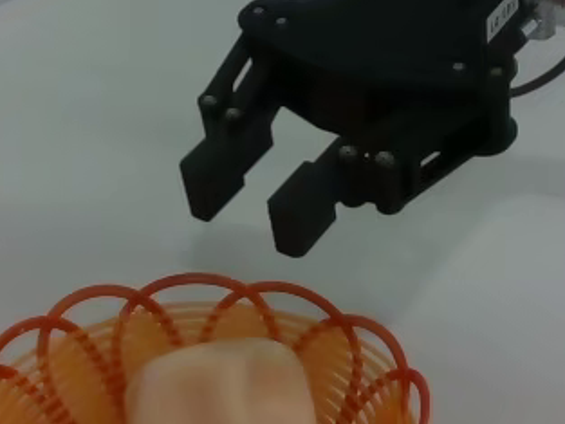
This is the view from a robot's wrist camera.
What is the depth value of the surface at (453, 118)?
(1) 101 mm
(2) 223 mm
(3) 331 mm
(4) 150 mm
=> 3
What is the depth value of the surface at (526, 103)?
(1) 1541 mm
(2) 720 mm
(3) 3296 mm
(4) 337 mm
=> 2
What is the depth value of the surface at (269, 325)?
(1) 381 mm
(2) 1139 mm
(3) 659 mm
=> 1
What is the depth value of the surface at (473, 24)?
(1) 174 mm
(2) 673 mm
(3) 342 mm
=> 3
What is the depth value of the surface at (91, 345)?
(1) 246 mm
(2) 353 mm
(3) 171 mm
=> 2
What is the depth value of the surface at (147, 244)?
(1) 498 mm
(2) 103 mm
(3) 174 mm
(4) 295 mm
=> 1
Along the viewing direction, how far away is the surface at (156, 417)?
(1) 317 mm
(2) 170 mm
(3) 92 mm
(4) 49 mm
=> 1
